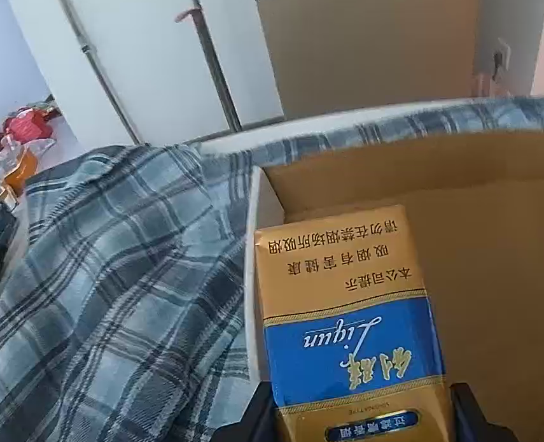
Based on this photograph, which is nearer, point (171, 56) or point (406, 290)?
point (406, 290)

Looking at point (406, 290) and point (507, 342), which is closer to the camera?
point (406, 290)

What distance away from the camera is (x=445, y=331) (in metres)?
0.166

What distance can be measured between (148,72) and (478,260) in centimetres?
149.6

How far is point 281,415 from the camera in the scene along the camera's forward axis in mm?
98

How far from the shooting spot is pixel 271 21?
82.9 centimetres

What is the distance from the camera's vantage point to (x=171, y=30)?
4.243 feet

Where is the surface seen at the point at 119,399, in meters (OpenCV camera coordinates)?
(-0.078, 0.081, 0.167)

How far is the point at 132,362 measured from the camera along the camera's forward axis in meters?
0.180

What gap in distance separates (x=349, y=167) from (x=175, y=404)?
0.155 metres

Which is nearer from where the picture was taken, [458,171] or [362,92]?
[458,171]

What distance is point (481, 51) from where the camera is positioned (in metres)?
1.273

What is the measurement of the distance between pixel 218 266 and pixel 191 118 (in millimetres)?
1470

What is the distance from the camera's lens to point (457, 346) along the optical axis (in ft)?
0.524

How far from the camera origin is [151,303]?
0.686 feet

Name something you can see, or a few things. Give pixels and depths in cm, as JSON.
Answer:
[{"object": "plaid shirt", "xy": [98, 307], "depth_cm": 20.8}, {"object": "open cardboard box", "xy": [492, 267], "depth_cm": 18.2}]

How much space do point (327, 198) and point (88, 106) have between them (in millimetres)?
1570

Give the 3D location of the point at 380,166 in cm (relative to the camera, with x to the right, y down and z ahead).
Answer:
(6.1, -3.2, 21.9)
